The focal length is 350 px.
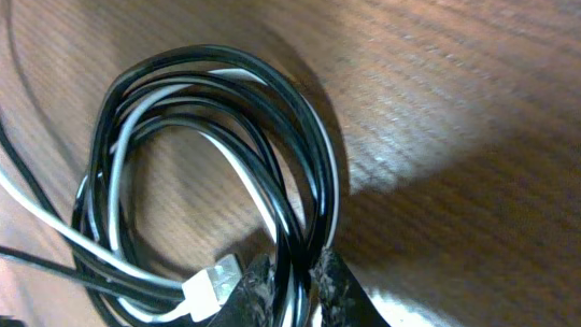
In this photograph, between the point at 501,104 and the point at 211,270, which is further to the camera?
the point at 211,270

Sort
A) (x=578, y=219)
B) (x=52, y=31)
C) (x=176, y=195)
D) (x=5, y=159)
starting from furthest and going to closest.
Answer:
(x=5, y=159)
(x=52, y=31)
(x=176, y=195)
(x=578, y=219)

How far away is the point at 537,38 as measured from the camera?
0.07 meters

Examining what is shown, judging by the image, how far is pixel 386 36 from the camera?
0.286 ft

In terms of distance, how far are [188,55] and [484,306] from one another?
0.11 m

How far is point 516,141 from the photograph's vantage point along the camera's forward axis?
0.251 feet

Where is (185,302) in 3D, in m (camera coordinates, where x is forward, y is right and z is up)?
(0.117, -0.035, -0.047)

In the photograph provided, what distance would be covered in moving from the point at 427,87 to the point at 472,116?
0.01 meters

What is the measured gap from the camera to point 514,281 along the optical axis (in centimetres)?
8.0

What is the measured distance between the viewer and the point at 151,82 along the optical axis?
0.12 metres

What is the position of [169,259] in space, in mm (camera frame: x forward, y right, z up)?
(137, -48, -38)

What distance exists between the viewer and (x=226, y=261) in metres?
0.12

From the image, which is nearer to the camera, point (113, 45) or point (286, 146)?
point (286, 146)

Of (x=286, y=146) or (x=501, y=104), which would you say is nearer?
(x=501, y=104)

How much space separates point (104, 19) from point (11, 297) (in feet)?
0.65

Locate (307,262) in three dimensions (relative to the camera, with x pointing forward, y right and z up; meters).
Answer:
(0.098, 0.005, -0.028)

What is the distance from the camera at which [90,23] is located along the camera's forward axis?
5.68 inches

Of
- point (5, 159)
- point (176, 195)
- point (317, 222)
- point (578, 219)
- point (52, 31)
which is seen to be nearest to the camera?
point (578, 219)

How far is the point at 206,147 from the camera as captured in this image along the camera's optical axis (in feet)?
0.39

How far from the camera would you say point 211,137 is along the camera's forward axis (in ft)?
0.36

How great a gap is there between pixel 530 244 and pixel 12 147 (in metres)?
0.24

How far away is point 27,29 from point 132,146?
0.10 meters
